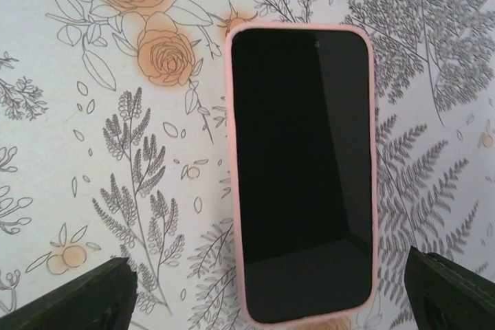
Input: Is the gripper to the left or right of the phone in the image?
Output: Left.
Input: In camera-relative terms, what left/right, up/down and forward/back movement carries the pink case at pixel (317,27) to the position of the phone at pixel (300,72)?
Output: Left by 0.8 centimeters, down by 2.2 centimeters, forward by 0.0 centimeters.
